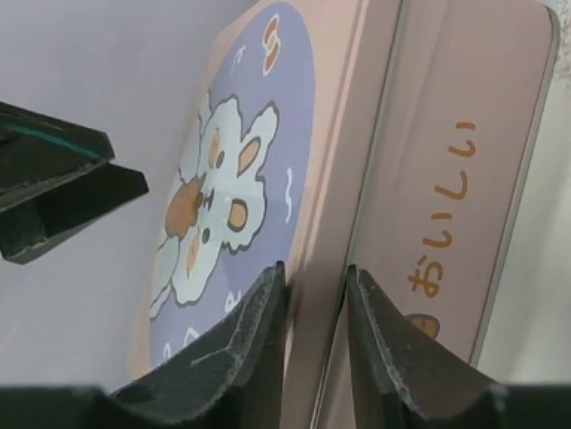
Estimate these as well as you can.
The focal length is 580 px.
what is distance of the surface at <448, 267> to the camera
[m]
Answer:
0.167 meters
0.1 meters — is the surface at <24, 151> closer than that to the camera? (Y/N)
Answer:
N
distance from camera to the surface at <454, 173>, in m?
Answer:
0.164 meters
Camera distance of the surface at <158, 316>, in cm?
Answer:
26.5 centimeters
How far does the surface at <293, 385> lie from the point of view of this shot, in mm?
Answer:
152 millimeters
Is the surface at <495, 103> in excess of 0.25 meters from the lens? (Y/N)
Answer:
N
